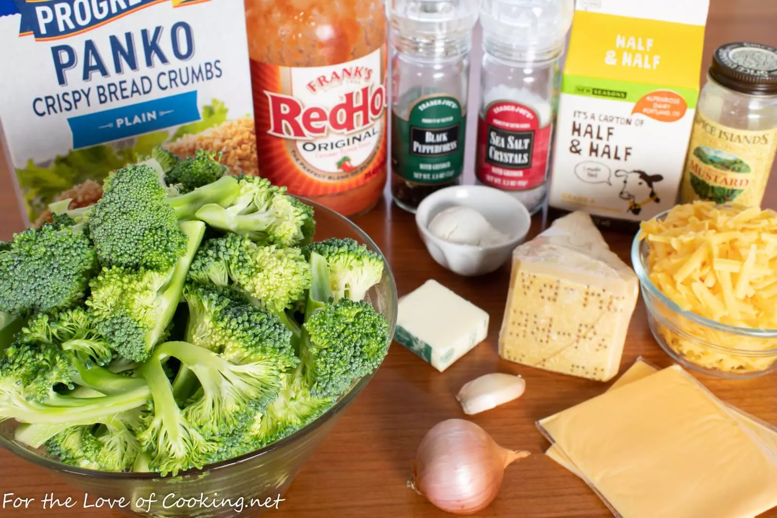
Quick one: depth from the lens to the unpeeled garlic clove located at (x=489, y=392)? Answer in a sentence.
The scene depth at the unpeeled garlic clove located at (x=489, y=392) is 63.2 cm.

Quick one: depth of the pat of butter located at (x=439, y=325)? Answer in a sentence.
The scene depth at the pat of butter located at (x=439, y=325) is 66.1 cm.

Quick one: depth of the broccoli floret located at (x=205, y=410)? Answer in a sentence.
The scene depth at the broccoli floret located at (x=205, y=410) is 51.4 cm.

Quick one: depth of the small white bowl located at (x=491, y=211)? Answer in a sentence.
The scene depth at the small white bowl located at (x=491, y=211) is 74.6 cm.

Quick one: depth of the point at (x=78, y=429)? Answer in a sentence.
The scene depth at the point at (x=78, y=429) is 52.2 cm.

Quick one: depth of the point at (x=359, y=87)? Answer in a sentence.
The scene depth at the point at (x=359, y=87) is 71.2 cm.

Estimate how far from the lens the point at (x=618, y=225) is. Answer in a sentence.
The range from the camera to the point at (x=618, y=225) is 76.0 cm.

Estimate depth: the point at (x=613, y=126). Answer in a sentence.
Along the camera's viewing axis, the point at (x=613, y=126) is 71.8 cm out.

